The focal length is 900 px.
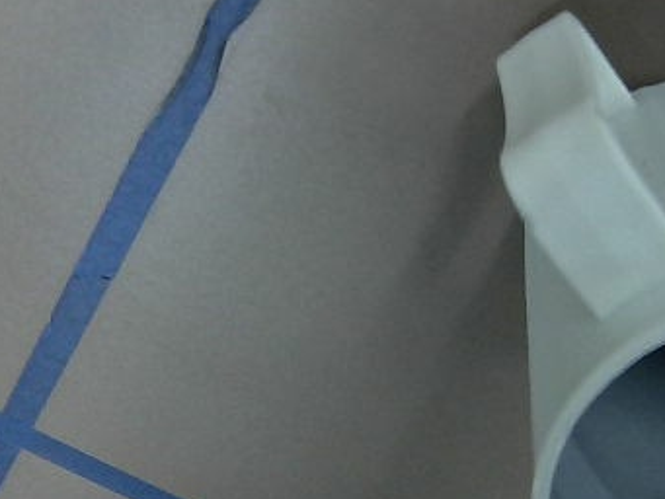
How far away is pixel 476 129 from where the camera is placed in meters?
0.216

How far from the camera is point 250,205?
236 mm

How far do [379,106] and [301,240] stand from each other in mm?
44

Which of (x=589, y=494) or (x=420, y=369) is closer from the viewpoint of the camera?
(x=589, y=494)

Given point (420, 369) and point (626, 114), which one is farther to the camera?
point (420, 369)

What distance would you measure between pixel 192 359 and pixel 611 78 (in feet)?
0.463

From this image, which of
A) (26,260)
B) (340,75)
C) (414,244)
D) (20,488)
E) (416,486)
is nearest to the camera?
(340,75)

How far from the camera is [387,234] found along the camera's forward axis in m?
0.234

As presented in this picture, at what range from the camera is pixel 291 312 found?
251 millimetres

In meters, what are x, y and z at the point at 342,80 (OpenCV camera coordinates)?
(0.002, -0.040, 0.215)

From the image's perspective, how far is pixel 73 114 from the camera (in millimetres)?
230

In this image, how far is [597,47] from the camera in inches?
7.48

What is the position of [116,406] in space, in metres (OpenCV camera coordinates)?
(-0.063, 0.046, 0.277)

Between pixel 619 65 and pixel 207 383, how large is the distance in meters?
0.146

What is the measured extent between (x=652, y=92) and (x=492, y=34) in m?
0.039

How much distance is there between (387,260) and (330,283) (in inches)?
0.68

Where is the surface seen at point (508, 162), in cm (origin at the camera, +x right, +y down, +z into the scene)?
(2.8, -1.4, 14.1)

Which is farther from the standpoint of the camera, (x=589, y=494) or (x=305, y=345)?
(x=305, y=345)

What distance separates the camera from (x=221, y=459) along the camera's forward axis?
0.925 ft

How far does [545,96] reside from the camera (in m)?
0.154

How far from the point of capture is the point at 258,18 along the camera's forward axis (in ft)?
0.691

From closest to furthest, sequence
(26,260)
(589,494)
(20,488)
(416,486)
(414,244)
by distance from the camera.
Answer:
(589,494), (414,244), (26,260), (416,486), (20,488)

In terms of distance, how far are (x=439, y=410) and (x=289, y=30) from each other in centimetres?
11.7
